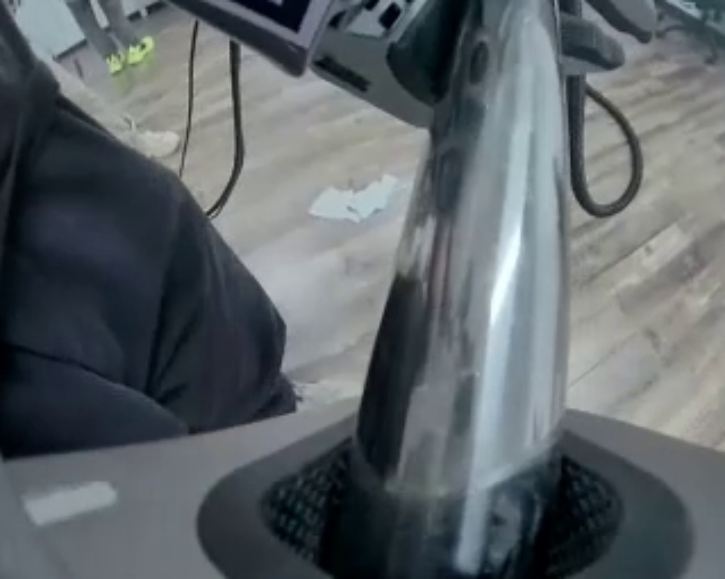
- Give me the depth of the point at (678,44).
- 125.6 cm
- What is the depth value of the point at (303,250)?
- 107.1 cm
- Tell me how far into the scene the point at (417,139) sits, measured from the camera.
- 119.0 cm
- Guess how far the point at (280,241) is from the lens.
- 110.4 cm
